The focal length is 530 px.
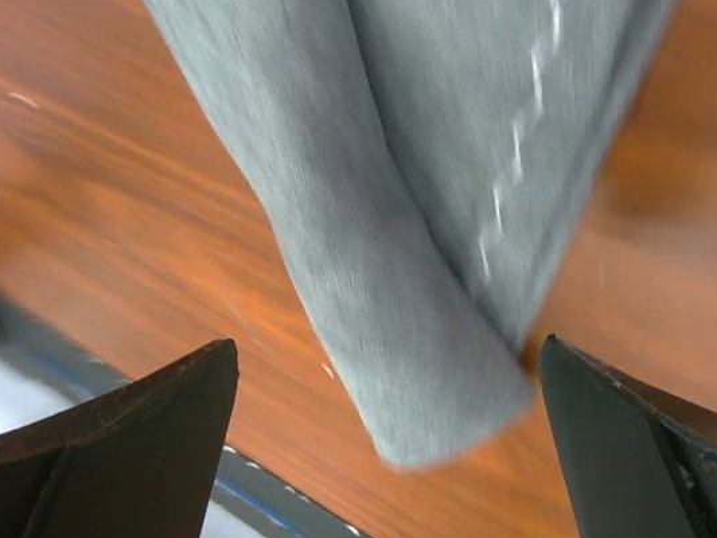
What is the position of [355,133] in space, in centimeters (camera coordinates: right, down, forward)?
(-0.1, -4.1, 16.1)

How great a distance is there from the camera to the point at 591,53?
0.467ft

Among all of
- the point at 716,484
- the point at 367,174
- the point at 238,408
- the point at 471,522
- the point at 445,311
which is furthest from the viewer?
the point at 238,408

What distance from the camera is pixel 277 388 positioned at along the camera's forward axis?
12.96 inches

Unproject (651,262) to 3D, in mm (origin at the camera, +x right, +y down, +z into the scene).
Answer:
(96, -2, 167)

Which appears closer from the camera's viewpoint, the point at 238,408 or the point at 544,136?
the point at 544,136

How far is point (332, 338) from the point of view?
19.0 cm

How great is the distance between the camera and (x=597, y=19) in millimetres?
137

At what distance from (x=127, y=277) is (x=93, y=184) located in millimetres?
66

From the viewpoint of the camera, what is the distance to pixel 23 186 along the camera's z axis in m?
0.338

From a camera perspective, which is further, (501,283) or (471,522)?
(471,522)

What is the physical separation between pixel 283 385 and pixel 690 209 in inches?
9.51

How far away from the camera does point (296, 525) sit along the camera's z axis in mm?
434

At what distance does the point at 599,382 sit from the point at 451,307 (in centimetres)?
8.9

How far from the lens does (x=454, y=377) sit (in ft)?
0.632

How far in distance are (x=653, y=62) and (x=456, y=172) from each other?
6.7 cm

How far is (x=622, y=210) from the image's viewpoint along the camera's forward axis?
0.163 meters

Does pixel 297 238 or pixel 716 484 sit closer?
pixel 716 484

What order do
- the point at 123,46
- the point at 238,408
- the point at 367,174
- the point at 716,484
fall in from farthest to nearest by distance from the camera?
the point at 238,408 > the point at 123,46 > the point at 367,174 > the point at 716,484

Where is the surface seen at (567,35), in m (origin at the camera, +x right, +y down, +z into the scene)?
(0.057, -0.064, 0.143)

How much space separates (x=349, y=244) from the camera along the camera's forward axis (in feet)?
0.561

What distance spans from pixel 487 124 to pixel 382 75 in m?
0.039

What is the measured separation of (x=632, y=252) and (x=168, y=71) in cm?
19.3
